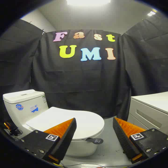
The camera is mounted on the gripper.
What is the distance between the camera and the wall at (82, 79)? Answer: 44.9in, roughly.
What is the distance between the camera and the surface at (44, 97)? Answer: 19.3in, roughly.
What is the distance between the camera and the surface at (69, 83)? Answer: 44.0in, roughly.
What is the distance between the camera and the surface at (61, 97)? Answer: 42.7in, roughly.
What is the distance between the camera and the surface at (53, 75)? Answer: 42.8in, roughly.
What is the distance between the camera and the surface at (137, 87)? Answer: 32.5in, roughly.
